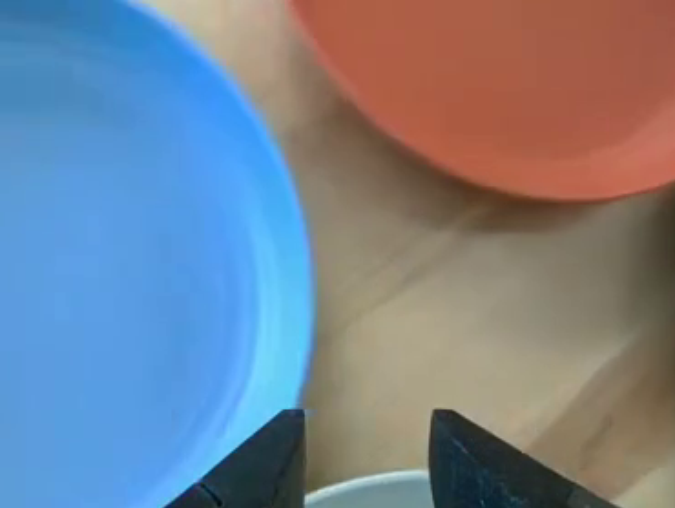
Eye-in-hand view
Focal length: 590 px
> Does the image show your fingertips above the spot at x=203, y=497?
yes
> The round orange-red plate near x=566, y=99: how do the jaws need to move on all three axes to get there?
3.1 in right; 2.5 in up; 5.2 in forward
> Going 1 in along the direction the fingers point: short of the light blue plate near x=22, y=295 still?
yes
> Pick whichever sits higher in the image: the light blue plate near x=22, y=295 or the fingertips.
the light blue plate near x=22, y=295
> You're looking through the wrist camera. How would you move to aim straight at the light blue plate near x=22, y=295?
4.3 in left; 0.0 in up
